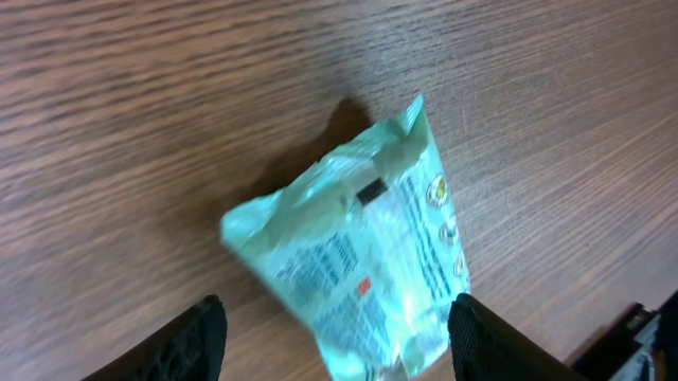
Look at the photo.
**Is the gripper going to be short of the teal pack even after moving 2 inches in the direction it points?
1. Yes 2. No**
2.

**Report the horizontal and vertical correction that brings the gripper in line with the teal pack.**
right 0.1 inches, then up 0.3 inches

